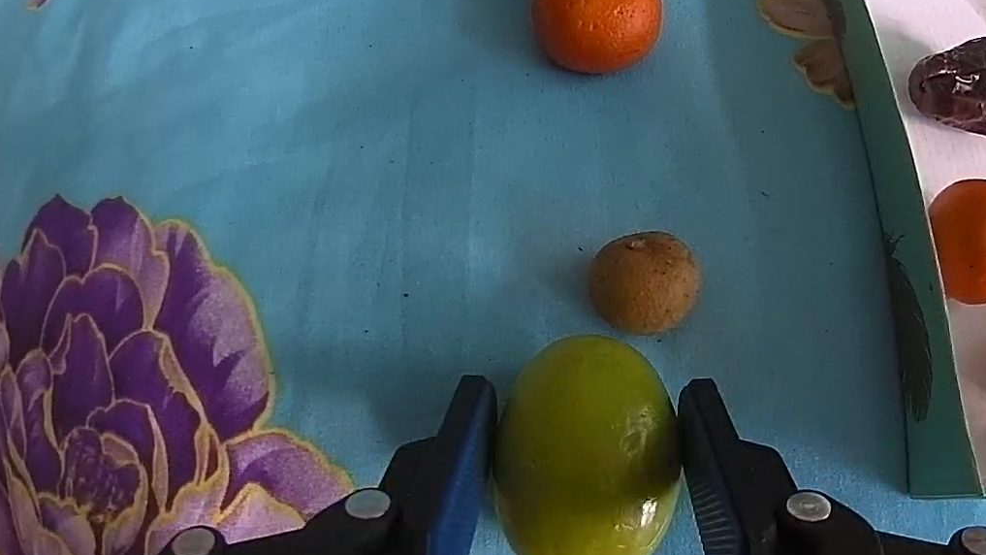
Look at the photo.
**Question:** Which half of the photo would you search to find the small brown fruit @ 646,282, left or right?
**Answer:** Right.

**Question:** If a grayscale depth render shows close things white and distant things black, which would be blacker, the green fruit @ 588,470 or the orange @ 597,11?
**Answer:** The orange.

**Question:** If this photo were rotated 180 degrees, which would then sit nearer the bottom edge, the orange @ 597,11 or the green fruit @ 588,470?
**Answer:** The orange.

**Question:** If this photo were converted to a disparity image with closer points shown lighter, which would be darker, the orange @ 597,11 or the green fruit @ 588,470?
**Answer:** The orange.

